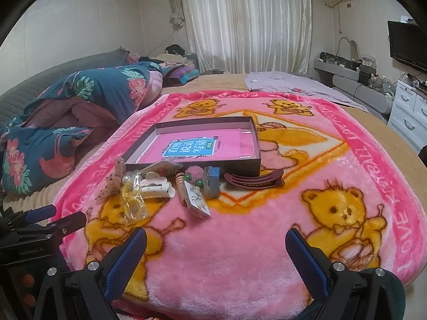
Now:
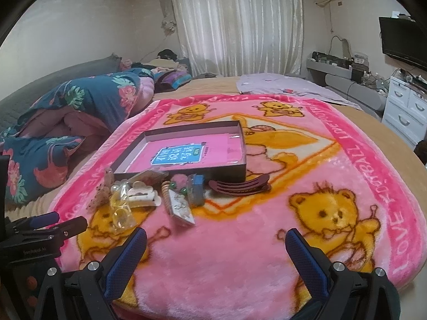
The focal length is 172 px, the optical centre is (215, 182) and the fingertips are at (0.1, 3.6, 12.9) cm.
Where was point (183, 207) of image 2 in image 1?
[199, 198]
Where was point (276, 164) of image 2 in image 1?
[288, 160]
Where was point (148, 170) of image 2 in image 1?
[162, 161]
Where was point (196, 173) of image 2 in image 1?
[211, 165]
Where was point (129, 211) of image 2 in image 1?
[142, 202]
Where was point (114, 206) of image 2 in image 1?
[126, 196]
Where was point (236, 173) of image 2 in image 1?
[250, 167]
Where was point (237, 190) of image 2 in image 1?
[252, 184]
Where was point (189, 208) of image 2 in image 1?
[204, 200]
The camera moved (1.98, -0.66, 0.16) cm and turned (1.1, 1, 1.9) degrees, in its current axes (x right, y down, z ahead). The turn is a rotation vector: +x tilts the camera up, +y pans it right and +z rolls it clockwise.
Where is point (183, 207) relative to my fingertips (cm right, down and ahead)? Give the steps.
In image 1: (199, 198)
Lens distortion: small
Without the rotation = (199, 198) rotated by (-1.1, -1, -1.9) degrees = (197, 202)
Shift in x = 197 - 183 = 14 px
Pixels from centre = 197 - 215 = -18 px
Depth = (focal length · move right - pixels from centre · move ahead) / shift = (172 · 1.98 - (-18) · 0.16) / 14 = (340.56 - (-2.88)) / 14 = 343.44 / 14 = 24.5 cm
Right of the camera ≈ -4.8 cm
Down from the camera ≈ 3.6 cm
From the fingertips = (right, down, depth) - fingertips = (-4.8, 3.6, 24.5) - (0.1, 3.6, 12.9) = (-4.9, 0.0, 11.6) cm
Between the fingers? no
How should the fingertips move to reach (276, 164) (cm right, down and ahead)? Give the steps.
In image 1: (288, 160)
Lens distortion: small
Without the rotation = (288, 160) rotated by (-1.1, -1, -1.9) degrees = (284, 161)
Shift in x = 284 - 276 = 8 px, too small to triangulate
Estimated depth ≈ 35.2 cm
Right of the camera ≈ 13.2 cm
Down from the camera ≈ -4.0 cm
From the fingertips = (right, down, depth) - fingertips = (13.2, -4.0, 35.2) - (0.1, 3.6, 12.9) = (13.1, -7.6, 22.3) cm
Between the fingers? no
